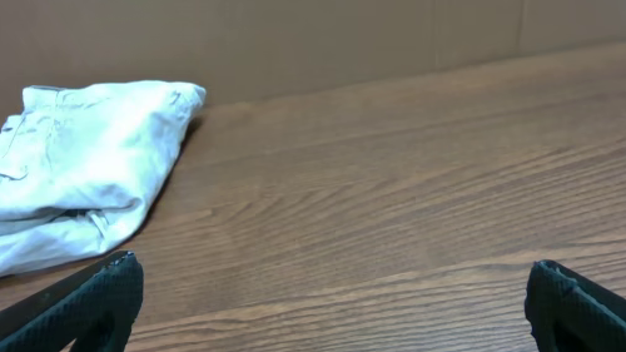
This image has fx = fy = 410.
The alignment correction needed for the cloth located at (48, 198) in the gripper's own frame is 25.3 cm left and 13.6 cm down.
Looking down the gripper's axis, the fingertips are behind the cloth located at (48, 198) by 22.0 cm.
